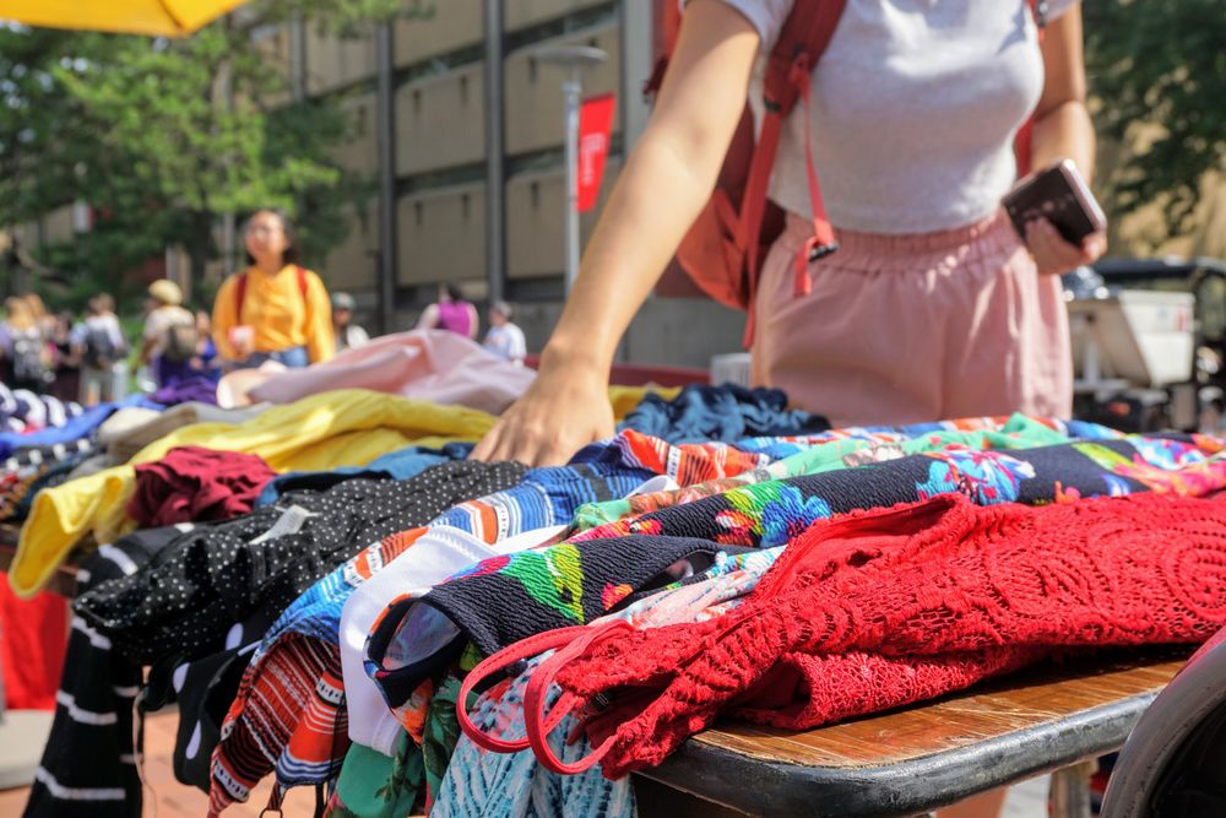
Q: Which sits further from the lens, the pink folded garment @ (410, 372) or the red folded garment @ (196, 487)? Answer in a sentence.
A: Of the pair the red folded garment @ (196, 487) and the pink folded garment @ (410, 372), the one farther out is the pink folded garment.
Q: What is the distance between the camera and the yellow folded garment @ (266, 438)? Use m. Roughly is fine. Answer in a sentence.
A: From the lens, the yellow folded garment @ (266, 438) is about 2.3 metres away.
